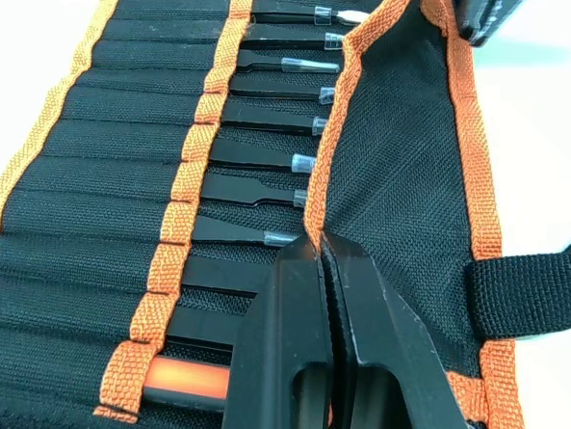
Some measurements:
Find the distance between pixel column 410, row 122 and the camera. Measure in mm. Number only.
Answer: 125
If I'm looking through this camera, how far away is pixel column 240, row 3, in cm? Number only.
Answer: 16.4
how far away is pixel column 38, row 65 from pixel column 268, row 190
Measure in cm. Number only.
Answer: 12.1
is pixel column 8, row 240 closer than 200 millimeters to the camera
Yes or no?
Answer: Yes.
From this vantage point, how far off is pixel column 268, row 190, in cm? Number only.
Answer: 11.8
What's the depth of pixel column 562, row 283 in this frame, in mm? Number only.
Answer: 95
